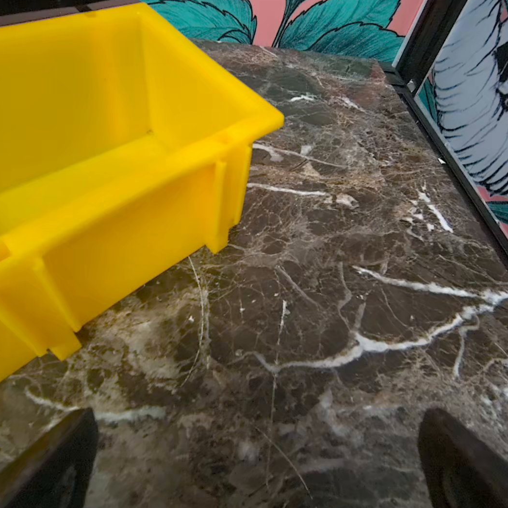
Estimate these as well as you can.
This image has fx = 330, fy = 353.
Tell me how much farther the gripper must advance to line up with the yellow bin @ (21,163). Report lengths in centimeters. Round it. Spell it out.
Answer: Thirteen centimetres.
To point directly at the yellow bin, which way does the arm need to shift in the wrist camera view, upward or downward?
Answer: Up.
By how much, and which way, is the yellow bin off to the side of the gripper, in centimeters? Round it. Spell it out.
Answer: Left by thirteen centimetres.
